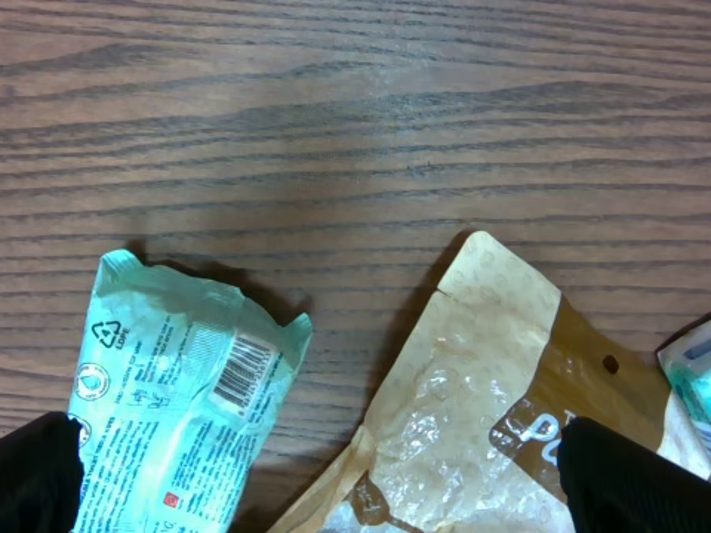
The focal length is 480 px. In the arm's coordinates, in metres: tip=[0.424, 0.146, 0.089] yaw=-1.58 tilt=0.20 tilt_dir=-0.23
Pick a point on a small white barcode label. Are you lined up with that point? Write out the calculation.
Small white barcode label: at (254, 354)
Going straight down, the gripper lands at: (320, 299)
Error right in the image ≈ -0.023 m
Error up in the image ≈ -0.013 m
Image right, in the arm's axes = (cos(yaw), sin(yaw)) = (cos(-1.58), sin(-1.58)) = (-0.009, -1.000)
Image up, in the arm's axes = (-sin(yaw), cos(yaw)) = (1.000, -0.009)
Move = error right × image right + error up × image up = -0.023 × (-0.009, -1.000) + (-0.013) × (1.000, -0.009) = (-0.013, 0.023) m
New position = tip + move = (0.424, 0.146) + (-0.013, 0.023) = (0.411, 0.169) m
Length of the move = √((-0.013)² + 0.023²) = 0.026 m
Lined up (within 0.02 m)? 0.026 ≥ 0.02, so no
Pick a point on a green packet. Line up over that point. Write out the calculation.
Green packet: at (188, 360)
Going straight down, the gripper lands at: (320, 299)
Error right in the image ≈ -0.046 m
Error up in the image ≈ -0.014 m
Image right, in the arm's axes = (cos(yaw), sin(yaw)) = (cos(-1.58), sin(-1.58)) = (-0.009, -1.000)
Image up, in the arm's axes = (-sin(yaw), cos(yaw)) = (1.000, -0.009)
Move = error right × image right + error up × image up = -0.046 × (-0.009, -1.000) + (-0.014) × (1.000, -0.009) = (-0.014, 0.046) m
New position = tip + move = (0.424, 0.146) + (-0.014, 0.046) = (0.410, 0.192) m
Length of the move = √((-0.014)² + 0.046²) = 0.048 m
Lined up before moving (within 0.02 m)? 0.048 ≥ 0.02, so no
